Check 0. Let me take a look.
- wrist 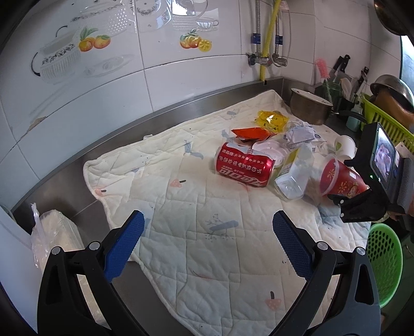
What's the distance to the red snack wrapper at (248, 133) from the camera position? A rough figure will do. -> 0.38m
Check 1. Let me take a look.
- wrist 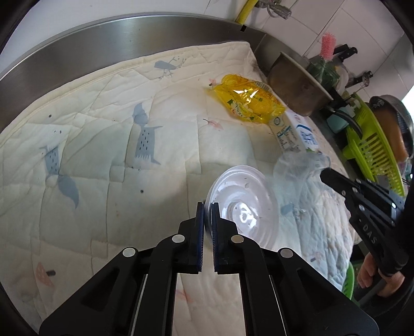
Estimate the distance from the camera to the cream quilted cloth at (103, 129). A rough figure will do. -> 0.15m
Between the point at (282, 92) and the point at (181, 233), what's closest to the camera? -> the point at (181, 233)
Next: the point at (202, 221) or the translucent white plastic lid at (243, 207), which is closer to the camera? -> the point at (202, 221)
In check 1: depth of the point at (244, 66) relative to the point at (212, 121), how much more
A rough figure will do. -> 0.13m
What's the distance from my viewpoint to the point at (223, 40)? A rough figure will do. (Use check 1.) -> 0.25m
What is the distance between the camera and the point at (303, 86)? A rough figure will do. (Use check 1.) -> 0.27m
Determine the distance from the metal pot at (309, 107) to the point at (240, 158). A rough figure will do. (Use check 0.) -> 0.40m
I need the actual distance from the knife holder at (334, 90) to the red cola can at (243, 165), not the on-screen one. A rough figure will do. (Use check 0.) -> 0.66m
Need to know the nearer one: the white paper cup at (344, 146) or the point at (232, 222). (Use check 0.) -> the point at (232, 222)
